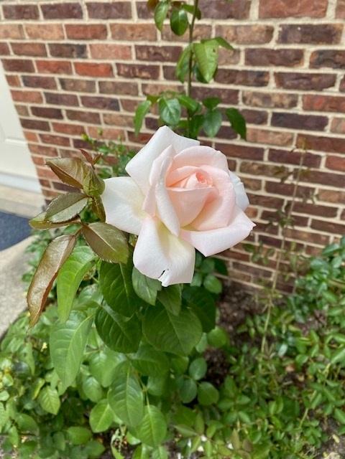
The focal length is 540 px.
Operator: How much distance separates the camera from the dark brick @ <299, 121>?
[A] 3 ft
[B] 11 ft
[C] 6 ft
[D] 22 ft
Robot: C
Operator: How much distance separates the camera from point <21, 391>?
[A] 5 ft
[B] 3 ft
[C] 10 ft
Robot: A
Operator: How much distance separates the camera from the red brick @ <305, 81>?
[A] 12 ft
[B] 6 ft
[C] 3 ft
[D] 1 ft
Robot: B
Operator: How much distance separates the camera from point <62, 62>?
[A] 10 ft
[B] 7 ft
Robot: B
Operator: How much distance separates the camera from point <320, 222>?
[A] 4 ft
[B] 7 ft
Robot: B
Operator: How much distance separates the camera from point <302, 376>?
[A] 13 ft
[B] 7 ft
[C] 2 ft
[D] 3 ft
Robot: B
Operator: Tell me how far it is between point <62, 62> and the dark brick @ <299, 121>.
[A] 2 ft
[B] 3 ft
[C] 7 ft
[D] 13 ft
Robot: B
